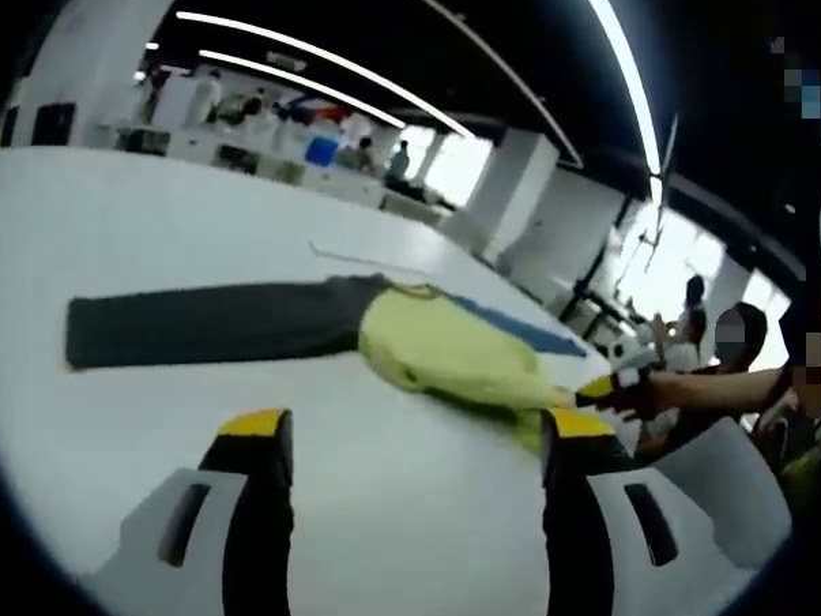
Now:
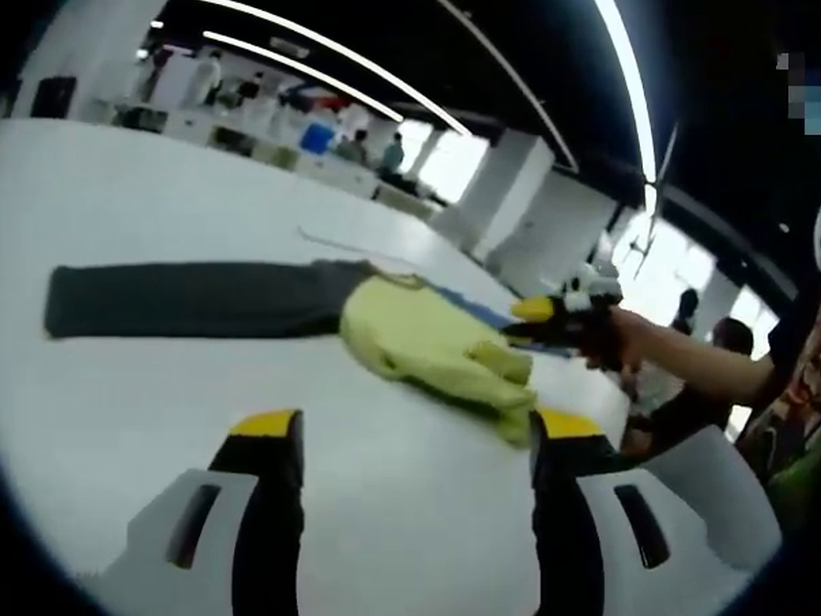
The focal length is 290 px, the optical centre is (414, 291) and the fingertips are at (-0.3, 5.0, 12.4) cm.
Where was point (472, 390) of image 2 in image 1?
[490, 396]
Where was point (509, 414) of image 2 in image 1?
[526, 418]
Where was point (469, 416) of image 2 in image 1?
[488, 422]
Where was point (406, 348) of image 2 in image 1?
[424, 359]
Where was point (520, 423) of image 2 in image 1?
[535, 424]
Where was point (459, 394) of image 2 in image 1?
[478, 400]
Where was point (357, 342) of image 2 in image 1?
[377, 358]
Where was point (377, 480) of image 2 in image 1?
[400, 489]
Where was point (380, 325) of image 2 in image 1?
[398, 338]
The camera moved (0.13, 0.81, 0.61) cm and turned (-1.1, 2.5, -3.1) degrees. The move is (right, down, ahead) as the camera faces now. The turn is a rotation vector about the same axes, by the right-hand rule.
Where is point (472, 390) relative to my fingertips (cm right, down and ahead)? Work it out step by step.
Same point in image 1: (490, 396)
Lens distortion: small
Without the rotation = (490, 396) rotated by (1.1, -2.5, 3.1) degrees = (471, 392)
Parallax in y = 392 − 390 = 2 px, too small to triangulate
Depth by eye ≈ 26.8 cm
Right of the camera ≈ 5.6 cm
Down from the camera ≈ 9.7 cm
From the fingertips = (right, down, depth) − fingertips = (5.6, 9.7, 26.8) − (-0.3, 5.0, 12.4) = (5.9, 4.7, 14.4) cm
Between the fingers? no
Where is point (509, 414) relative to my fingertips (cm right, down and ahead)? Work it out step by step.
Same point in image 1: (526, 418)
Lens distortion: too large to triangulate
Depth by eye ≈ 27.8 cm
Right of the camera ≈ 10.2 cm
Down from the camera ≈ 13.2 cm
From the fingertips = (right, down, depth) − fingertips = (10.2, 13.2, 27.8) − (-0.3, 5.0, 12.4) = (10.5, 8.2, 15.4) cm
Between the fingers? no
